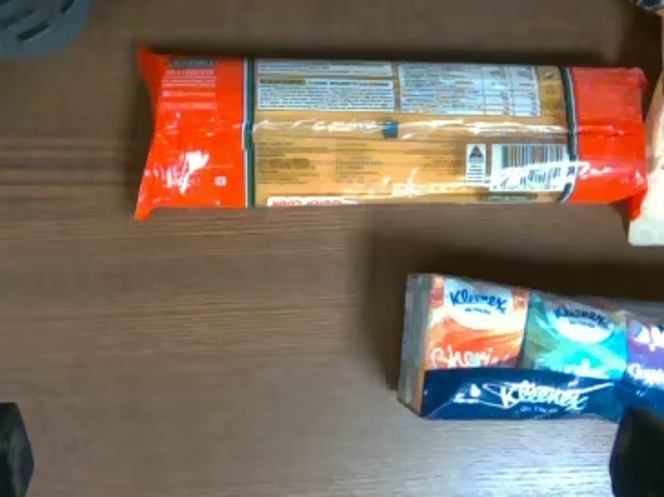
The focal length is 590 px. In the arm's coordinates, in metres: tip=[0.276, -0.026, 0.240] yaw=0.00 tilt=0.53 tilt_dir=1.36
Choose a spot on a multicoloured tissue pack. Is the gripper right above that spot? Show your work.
Multicoloured tissue pack: at (515, 354)
Going straight down, the gripper lands at: (271, 319)
Error right in the picture ≈ 0.119 m
Error up in the picture ≈ -0.012 m
Picture right, in the arm's axes = (cos(yaw), sin(yaw)) = (cos(0.00), sin(0.00)) = (1.000, 0.000)
Picture up, in the arm's axes = (-sin(yaw), cos(yaw)) = (0.000, 1.000)
Move = error right · picture right + error up · picture up = 0.119 · (1.000, 0.000) + (-0.012) · (0.000, 1.000) = (0.119, -0.012) m
Goal = tip + move = (0.276, -0.026) + (0.119, -0.012) = (0.395, -0.038) m
Distance to move = √(0.119² + (-0.012)²) = 0.120 m
Lined up (within 0.02 m)? 0.120 ≥ 0.02, so no
